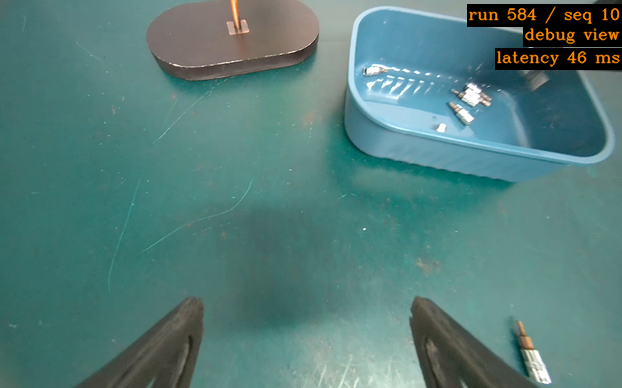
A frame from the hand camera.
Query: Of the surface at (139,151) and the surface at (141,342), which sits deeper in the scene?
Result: The surface at (139,151).
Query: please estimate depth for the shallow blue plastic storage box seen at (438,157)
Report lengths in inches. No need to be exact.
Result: 8 in.
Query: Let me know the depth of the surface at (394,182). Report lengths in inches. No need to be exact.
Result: 9 in.
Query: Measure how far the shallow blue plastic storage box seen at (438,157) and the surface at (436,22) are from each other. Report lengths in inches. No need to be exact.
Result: 6 in.
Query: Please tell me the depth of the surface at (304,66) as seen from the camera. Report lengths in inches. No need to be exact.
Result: 11 in.
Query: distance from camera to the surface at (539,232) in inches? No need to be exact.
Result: 9 in.
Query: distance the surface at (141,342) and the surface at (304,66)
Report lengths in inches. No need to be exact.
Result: 12 in.
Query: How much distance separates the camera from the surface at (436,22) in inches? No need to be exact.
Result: 9 in.
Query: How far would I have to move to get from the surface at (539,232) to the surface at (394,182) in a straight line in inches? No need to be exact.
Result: 6 in.
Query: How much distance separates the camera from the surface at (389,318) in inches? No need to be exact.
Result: 7 in.
